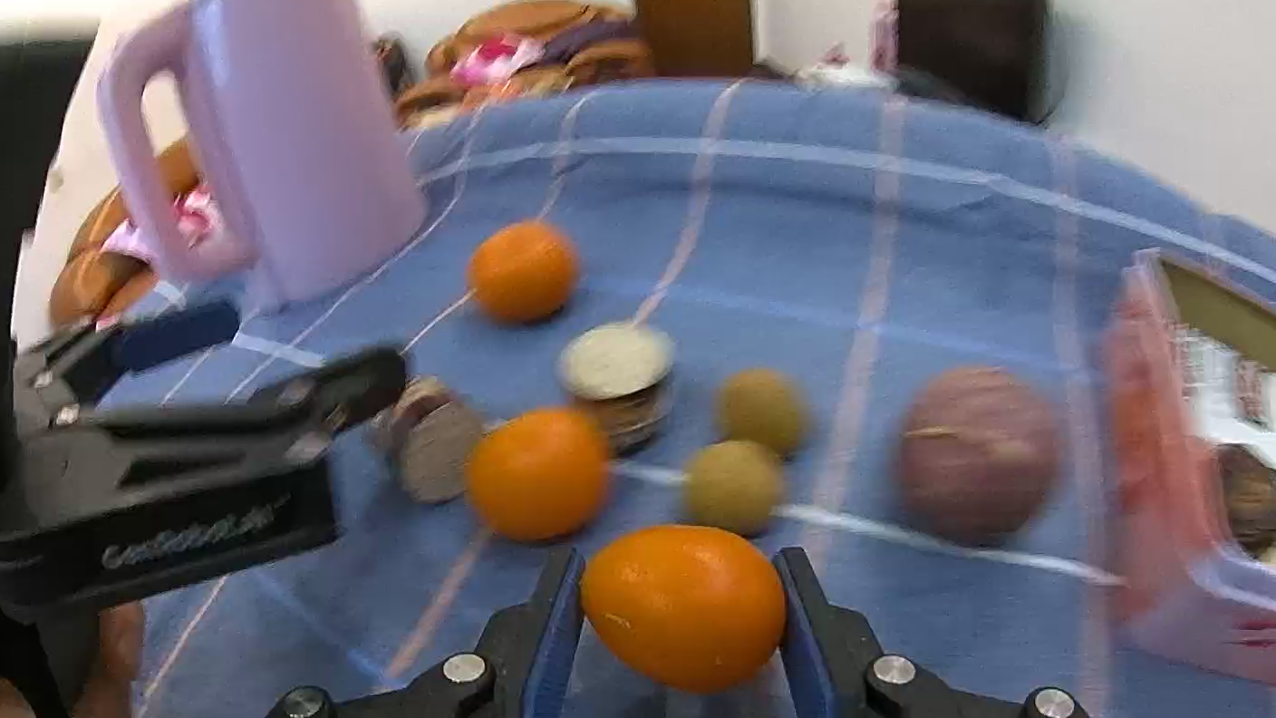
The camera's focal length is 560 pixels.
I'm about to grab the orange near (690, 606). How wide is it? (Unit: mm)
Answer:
39mm
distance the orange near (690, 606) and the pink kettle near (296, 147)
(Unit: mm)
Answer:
309mm
